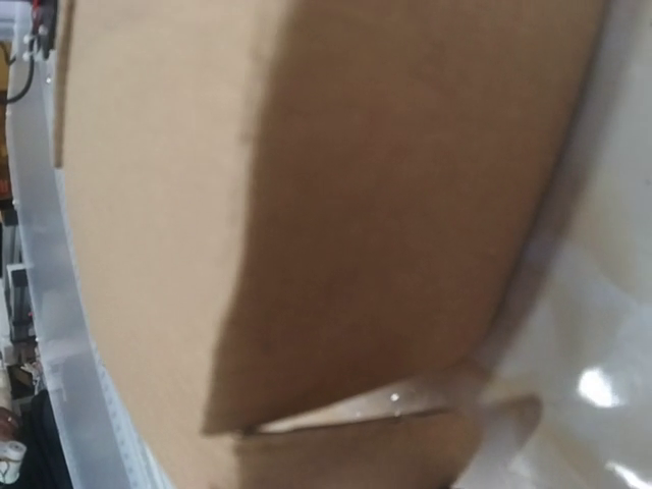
(1) What distance separates the surface at (524,226) from the camera?
Solution: 3.4in
(2) Depth of the surface at (148,201) from the viewer?
Solution: 2.8in
(3) What's the length of the vector from the surface at (22,355) to the metal rail at (41,306)?
Solution: 14.6in
(4) Find the distance between the surface at (646,220) and the camera.
Solution: 2.9in
(5) Which of the metal rail at (41,306) and the surface at (623,93) is at the greater distance from the camera?
Solution: the metal rail at (41,306)
(6) Which is the closer of the two, the surface at (254,338) or the surface at (571,151)?
Solution: the surface at (254,338)
